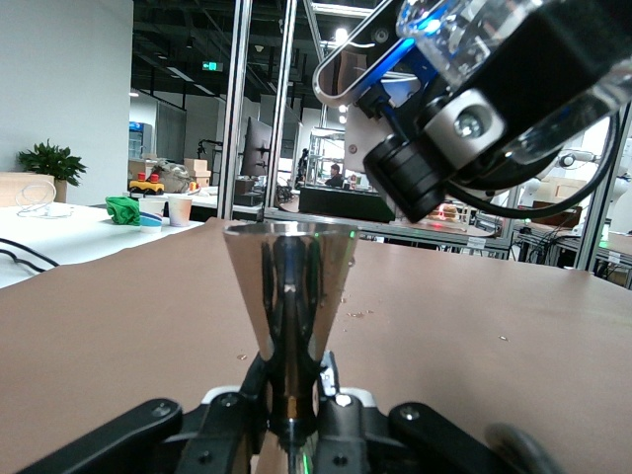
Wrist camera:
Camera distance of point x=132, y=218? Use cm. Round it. From where the picture was taken, point x=132, y=218 is about 107cm away.
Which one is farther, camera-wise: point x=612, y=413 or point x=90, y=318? In terms of distance to the camera, between point x=612, y=413 and point x=90, y=318 the larger belongs to point x=90, y=318.
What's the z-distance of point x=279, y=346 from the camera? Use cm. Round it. The z-distance from the camera to point x=279, y=346 is 12cm.
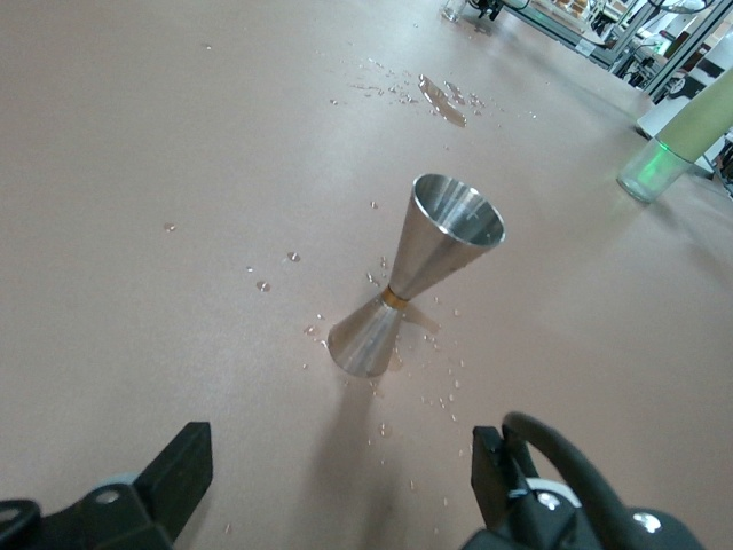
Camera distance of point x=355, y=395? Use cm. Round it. From where the picture was taken, point x=355, y=395 is about 25cm away.
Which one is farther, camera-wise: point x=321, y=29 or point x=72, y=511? In terms of distance to the camera, between point x=321, y=29 and point x=72, y=511 the larger belongs to point x=321, y=29.
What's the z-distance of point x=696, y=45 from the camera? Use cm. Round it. The z-distance from the camera to point x=696, y=45 is 151cm.
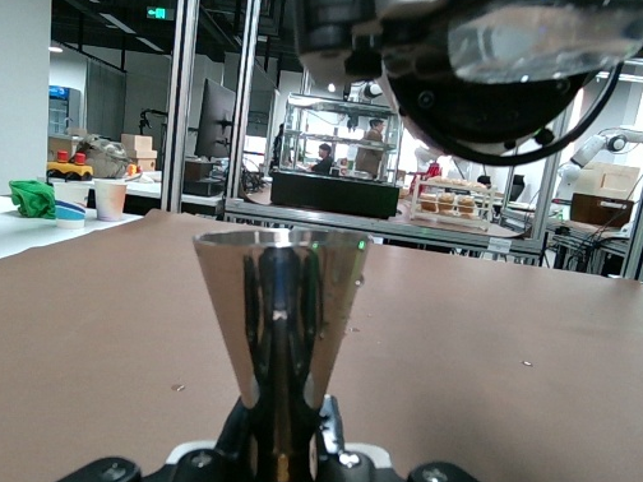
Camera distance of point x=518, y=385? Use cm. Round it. From where the picture was taken, point x=518, y=385 is about 47cm away.
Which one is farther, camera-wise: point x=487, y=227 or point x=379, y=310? In terms of distance to the camera, between point x=487, y=227 and point x=379, y=310 the larger belongs to point x=487, y=227.
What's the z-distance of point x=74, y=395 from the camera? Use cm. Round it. The z-distance from the camera to point x=74, y=395 is 35cm.
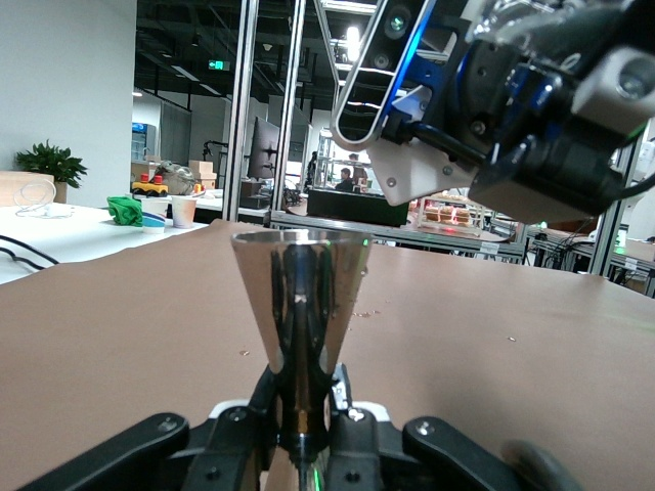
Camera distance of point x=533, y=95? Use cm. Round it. From where the picture was taken, point x=533, y=95 is about 17cm away.
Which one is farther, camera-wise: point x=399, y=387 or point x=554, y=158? In terms of distance to the camera, between point x=399, y=387 and point x=554, y=158 the larger belongs to point x=399, y=387.
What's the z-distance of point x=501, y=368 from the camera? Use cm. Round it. The z-distance from the camera to point x=501, y=368 is 45cm.
